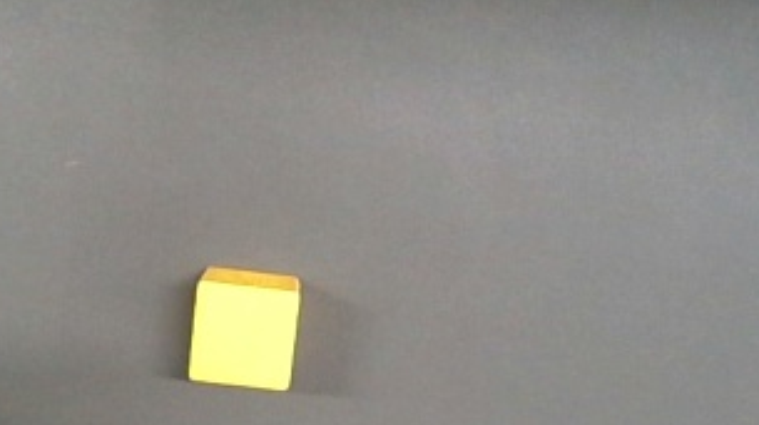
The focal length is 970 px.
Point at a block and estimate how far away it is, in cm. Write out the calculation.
Pixel: (247, 309)
Opposite edges: (238, 384), (251, 272)
Size in the image = √((251 − 238)² + (384 − 272)²) = 113 px
Real size ≈ 5.5 cm
Depth = focal length × real size / size in the image = 970 × 5.5 / 113 = 47.2 cm
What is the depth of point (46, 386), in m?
0.521
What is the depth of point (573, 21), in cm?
48.7
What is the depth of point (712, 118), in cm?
49.4
